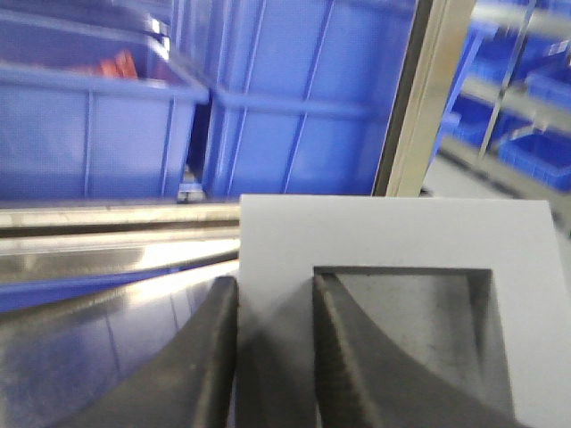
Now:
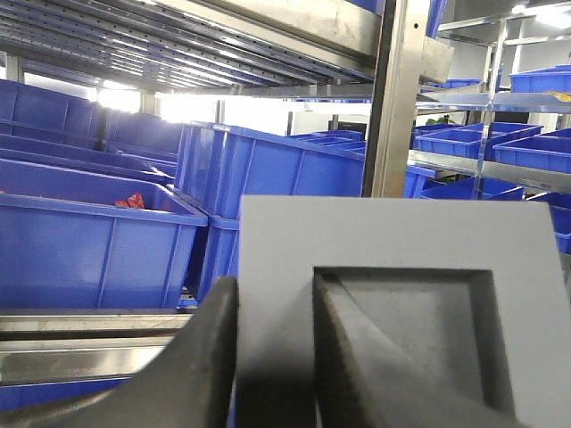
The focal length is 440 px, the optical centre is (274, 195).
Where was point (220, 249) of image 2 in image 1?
[226, 129]
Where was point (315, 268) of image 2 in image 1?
moved
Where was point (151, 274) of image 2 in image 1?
[144, 158]
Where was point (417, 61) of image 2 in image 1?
out of view
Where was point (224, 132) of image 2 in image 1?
out of view
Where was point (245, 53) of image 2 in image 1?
out of view
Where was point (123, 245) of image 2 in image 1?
[105, 124]
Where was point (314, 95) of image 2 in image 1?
out of view
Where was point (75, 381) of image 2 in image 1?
[64, 280]
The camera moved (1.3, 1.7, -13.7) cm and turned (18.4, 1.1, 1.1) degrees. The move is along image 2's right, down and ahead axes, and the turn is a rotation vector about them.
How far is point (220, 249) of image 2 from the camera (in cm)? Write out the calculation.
In image 1: (226, 129)
Lens distortion: small
With the camera's turn undone = (226, 129) rotated by (-18.4, -1.1, -1.1) degrees = (217, 273)
Disparity in y = 273 - 249 = 24 px
Pixels from centre = 273 - 195 = 78 px
Depth = (focal length * move down - pixels from centre * move ahead) / disparity = (440 * 1.7 - 78 * (-13.7)) / 24 = (748 - (-1068.6)) / 24 = 1816.6 / 24 = 75.7 cm
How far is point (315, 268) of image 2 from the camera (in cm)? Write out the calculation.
In image 1: it moved, so can't triangulate
Depth ≈ 11.7 cm
